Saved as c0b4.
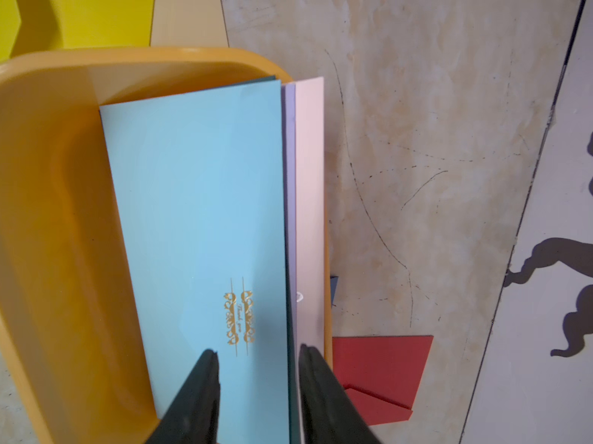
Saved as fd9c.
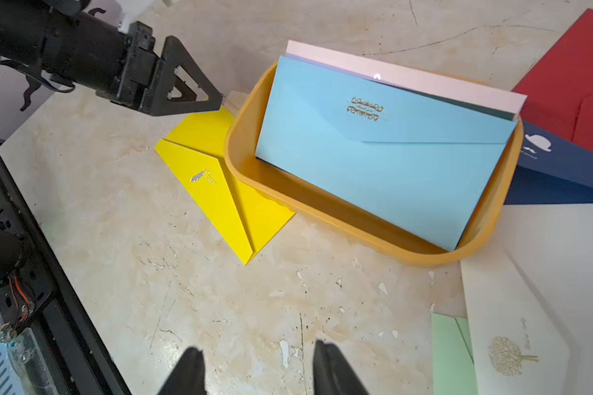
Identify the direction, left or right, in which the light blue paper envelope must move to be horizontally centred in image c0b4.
Right.
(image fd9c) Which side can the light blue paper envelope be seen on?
Right.
